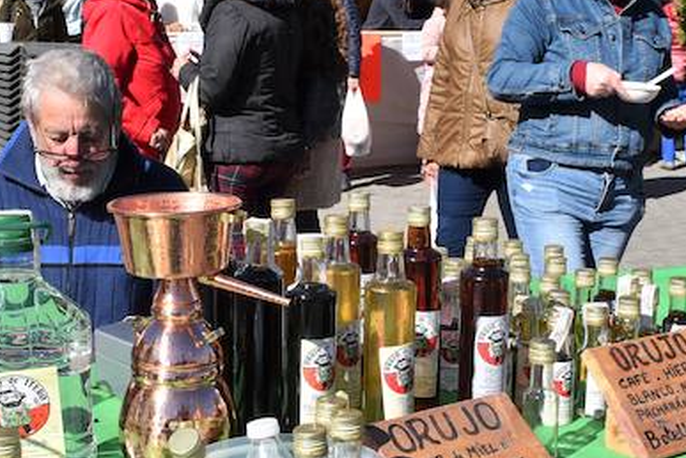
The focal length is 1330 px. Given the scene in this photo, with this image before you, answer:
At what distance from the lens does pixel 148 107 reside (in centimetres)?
560

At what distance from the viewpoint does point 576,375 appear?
244 centimetres

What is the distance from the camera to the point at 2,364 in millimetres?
1862

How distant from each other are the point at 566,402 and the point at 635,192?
186cm

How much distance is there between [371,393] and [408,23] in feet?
30.2

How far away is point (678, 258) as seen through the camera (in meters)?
8.03

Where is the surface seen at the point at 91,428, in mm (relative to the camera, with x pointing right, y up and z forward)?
(-366, -290, 1929)

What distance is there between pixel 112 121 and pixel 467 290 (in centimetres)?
91

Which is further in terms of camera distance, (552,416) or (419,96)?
(419,96)

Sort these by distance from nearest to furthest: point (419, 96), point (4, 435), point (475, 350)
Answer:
point (4, 435) < point (475, 350) < point (419, 96)

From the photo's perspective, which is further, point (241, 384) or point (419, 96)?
point (419, 96)

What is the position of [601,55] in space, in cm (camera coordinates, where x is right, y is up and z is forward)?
(74, 50, 383)

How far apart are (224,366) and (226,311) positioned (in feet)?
0.28

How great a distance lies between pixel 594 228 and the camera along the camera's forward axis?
13.0ft

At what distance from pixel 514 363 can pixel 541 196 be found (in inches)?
64.7

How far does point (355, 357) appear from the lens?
2120mm

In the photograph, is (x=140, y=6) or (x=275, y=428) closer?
(x=275, y=428)

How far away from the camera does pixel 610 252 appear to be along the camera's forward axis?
157 inches

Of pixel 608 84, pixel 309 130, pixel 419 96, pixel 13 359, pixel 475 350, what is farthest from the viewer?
pixel 419 96

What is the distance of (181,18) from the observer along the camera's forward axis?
9.30 metres

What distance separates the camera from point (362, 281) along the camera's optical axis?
2.17m

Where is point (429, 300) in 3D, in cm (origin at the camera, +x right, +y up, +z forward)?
(15, -12, 231)

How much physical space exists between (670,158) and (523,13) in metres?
8.53
